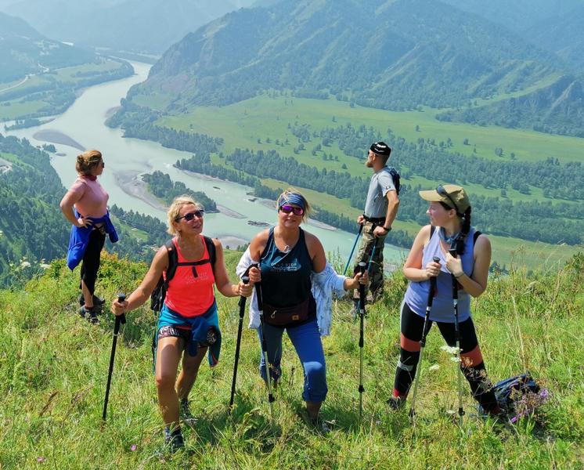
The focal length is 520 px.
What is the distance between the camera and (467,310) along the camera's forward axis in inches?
156

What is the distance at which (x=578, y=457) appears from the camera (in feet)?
11.2

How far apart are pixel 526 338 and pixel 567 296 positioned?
188 centimetres

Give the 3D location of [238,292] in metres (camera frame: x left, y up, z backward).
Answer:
(0.40, -0.43, -3.86)

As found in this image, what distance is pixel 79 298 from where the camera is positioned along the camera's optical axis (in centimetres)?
655

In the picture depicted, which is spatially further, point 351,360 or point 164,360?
point 351,360

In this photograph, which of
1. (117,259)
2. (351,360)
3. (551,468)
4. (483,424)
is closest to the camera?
(551,468)

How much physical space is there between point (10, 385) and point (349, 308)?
13.5 feet

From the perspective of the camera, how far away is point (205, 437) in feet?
12.2

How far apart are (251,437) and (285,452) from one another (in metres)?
0.31

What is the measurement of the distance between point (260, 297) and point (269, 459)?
1155 millimetres

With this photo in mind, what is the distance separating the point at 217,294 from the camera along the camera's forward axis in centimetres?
865

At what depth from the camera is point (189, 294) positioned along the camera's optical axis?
3965 mm

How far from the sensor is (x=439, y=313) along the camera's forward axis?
3.95 meters

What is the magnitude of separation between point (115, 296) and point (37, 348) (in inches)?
70.6

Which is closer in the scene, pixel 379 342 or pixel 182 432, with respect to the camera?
pixel 182 432

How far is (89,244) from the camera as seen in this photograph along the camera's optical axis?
596 centimetres

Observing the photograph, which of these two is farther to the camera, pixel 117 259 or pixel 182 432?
pixel 117 259

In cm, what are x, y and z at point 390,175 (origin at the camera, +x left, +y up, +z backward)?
(-114, 69, -607)

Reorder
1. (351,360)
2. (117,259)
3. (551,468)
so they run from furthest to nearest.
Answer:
(117,259) → (351,360) → (551,468)

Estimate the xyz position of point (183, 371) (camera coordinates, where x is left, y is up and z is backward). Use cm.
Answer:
(85, -107, -408)

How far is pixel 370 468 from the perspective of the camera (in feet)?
10.5

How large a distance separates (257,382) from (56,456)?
1.74 meters
